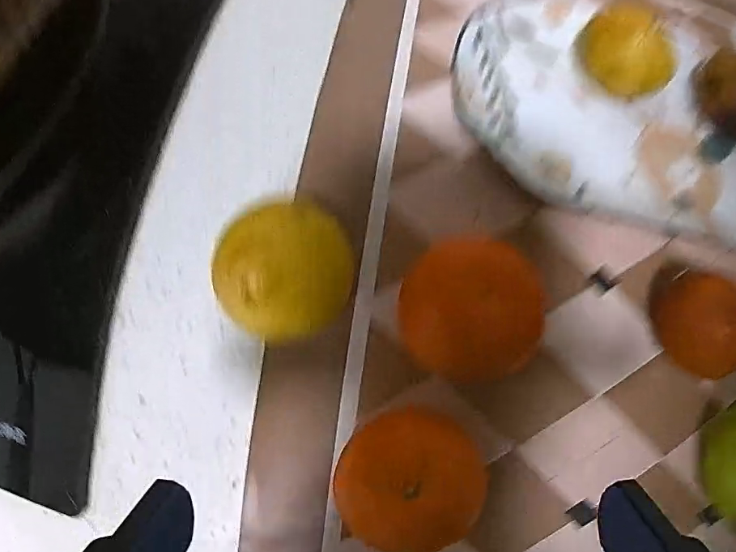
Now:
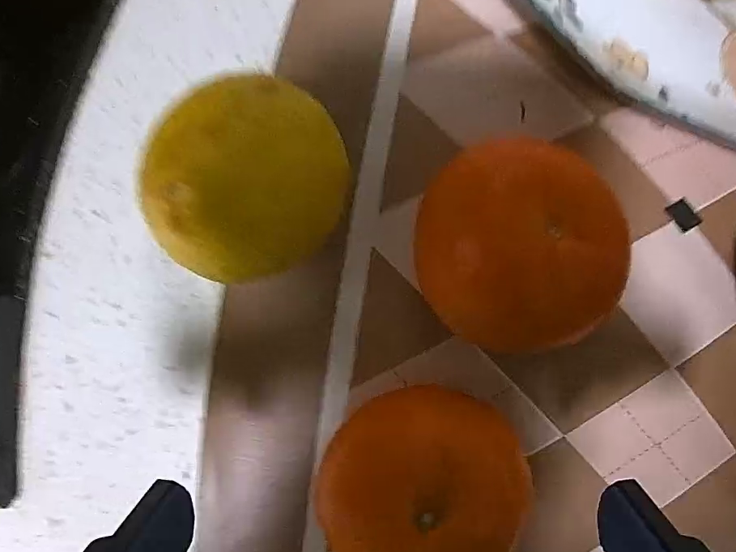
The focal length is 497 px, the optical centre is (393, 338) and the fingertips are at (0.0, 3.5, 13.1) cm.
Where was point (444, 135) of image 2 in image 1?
[419, 234]
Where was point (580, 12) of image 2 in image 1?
[519, 131]
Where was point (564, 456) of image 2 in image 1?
[516, 464]
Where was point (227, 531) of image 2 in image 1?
[265, 531]
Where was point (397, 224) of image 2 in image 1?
[387, 300]
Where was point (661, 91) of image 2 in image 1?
[579, 190]
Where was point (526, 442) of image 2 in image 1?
[486, 453]
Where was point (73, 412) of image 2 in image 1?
[141, 439]
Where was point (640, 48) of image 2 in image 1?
[564, 157]
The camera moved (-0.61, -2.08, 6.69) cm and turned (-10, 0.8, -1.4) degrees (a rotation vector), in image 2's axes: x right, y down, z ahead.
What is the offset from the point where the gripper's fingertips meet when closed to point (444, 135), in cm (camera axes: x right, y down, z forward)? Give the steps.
In image 1: (419, 234)
Lens distortion: small
With the camera's turn undone = (419, 234) rotated by (10, -0.8, 1.4) degrees = (417, 140)
Disparity in x = 417 - 444 = -27 px
Pixels from centre = 417 - 393 = 24 px
Depth = (focal length * move right - pixels from centre * move ahead) / disparity = (497 * (-0.61) - 24 * 6.69) / (-27) = (-303.17 - 160.56) / (-27) = -463.73 / (-27) = 17.2 cm
Right of the camera ≈ 1.9 cm
Down from the camera ≈ -7.5 cm
Offset = (right, down, depth) - fingertips = (1.9, -7.5, 17.2) - (0.0, 3.5, 13.1) = (1.9, -11.0, 4.1) cm
Would the fingertips close on that exact spot? no
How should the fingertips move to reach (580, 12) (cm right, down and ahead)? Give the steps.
In image 1: (519, 131)
Lens distortion: too large to triangulate
Estimated depth ≈ 15.7 cm
Right of the camera ≈ 7.5 cm
Down from the camera ≈ -13.0 cm
Offset = (right, down, depth) - fingertips = (7.5, -13.0, 15.7) - (0.0, 3.5, 13.1) = (7.5, -16.5, 2.6) cm
Would the fingertips close on that exact spot? no
